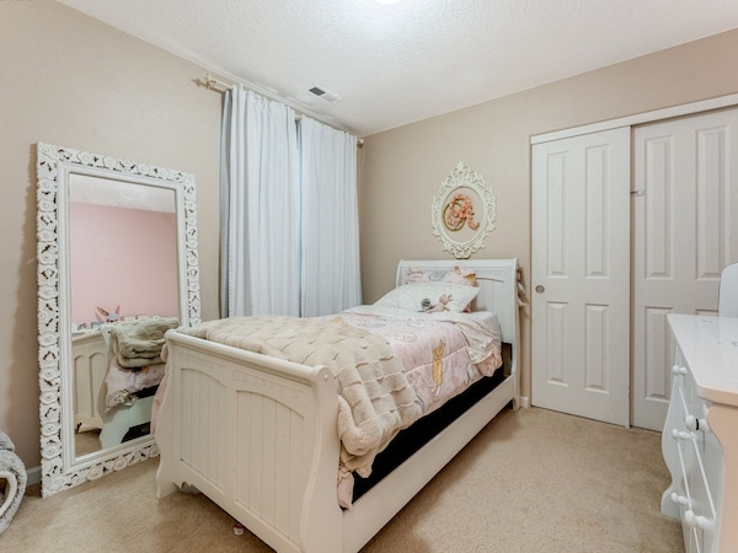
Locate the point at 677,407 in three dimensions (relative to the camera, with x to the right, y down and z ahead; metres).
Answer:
(1.21, 0.51, 1.36)

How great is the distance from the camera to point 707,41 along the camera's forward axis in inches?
82.2

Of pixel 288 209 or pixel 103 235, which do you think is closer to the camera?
pixel 103 235

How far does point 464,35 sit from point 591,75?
107cm

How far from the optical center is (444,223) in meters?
3.17

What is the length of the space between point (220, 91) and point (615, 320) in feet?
10.5

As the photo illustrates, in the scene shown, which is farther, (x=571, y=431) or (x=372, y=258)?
(x=372, y=258)

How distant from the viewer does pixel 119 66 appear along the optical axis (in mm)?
2073

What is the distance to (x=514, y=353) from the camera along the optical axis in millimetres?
2657

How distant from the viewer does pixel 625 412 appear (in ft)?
7.76

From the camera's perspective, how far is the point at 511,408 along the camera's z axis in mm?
2724

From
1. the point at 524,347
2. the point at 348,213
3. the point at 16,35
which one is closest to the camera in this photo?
the point at 16,35

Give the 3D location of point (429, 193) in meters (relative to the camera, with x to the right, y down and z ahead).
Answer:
(0.57, -0.77, 3.25)

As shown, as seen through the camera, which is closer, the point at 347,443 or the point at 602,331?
the point at 347,443

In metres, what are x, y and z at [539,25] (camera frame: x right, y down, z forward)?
(0.98, -1.44, 2.01)

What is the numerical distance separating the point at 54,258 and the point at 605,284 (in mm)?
3325

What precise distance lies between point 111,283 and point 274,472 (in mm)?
1526

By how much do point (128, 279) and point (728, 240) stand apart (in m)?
3.57

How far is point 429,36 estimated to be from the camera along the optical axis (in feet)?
6.92

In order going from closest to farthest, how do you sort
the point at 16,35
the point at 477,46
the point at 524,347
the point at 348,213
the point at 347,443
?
the point at 347,443 < the point at 16,35 < the point at 477,46 < the point at 524,347 < the point at 348,213

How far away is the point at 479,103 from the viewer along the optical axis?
2949mm

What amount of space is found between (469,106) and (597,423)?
2.67 metres

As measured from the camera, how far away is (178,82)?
2.32 meters
